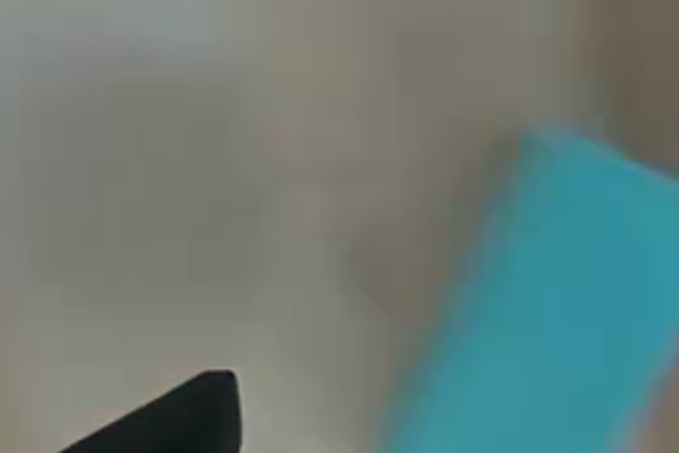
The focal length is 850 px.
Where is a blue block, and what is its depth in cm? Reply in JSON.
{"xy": [552, 347], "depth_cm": 12.4}
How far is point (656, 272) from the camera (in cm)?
12.1
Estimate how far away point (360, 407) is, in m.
0.14
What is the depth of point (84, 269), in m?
0.13
